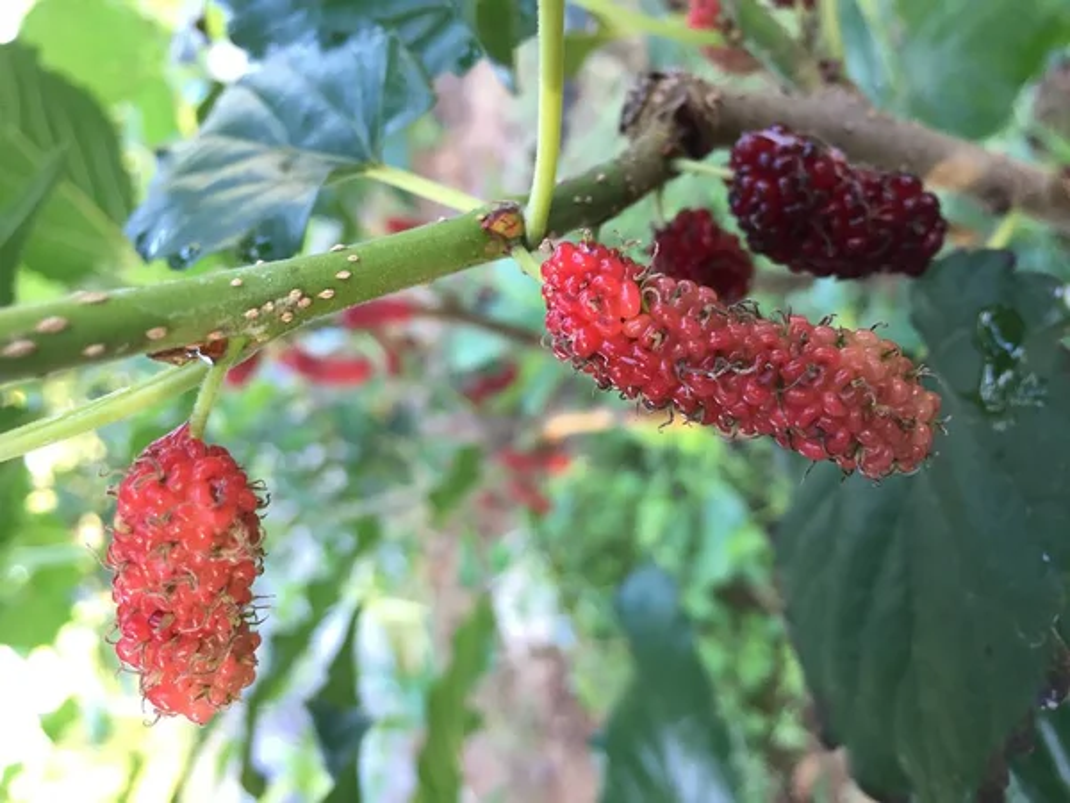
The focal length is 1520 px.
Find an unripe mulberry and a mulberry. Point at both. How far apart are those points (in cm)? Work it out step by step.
Unripe mulberry: at (739, 364), depth ≈ 12.5 cm
Mulberry: at (186, 575), depth ≈ 12.7 cm
Difference across the image ≈ 4.9 cm
Depth difference = 12.7 − 12.5 = 0.2 cm
Straight-line distance = √(difference across the image² + depth difference²) = √(4.9² + 0.2²) = 4.9 cm
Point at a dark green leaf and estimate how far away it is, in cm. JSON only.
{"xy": [280, 147], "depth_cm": 17.4}
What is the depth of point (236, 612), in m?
0.130
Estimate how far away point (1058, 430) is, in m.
0.154
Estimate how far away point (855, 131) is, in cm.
17.6
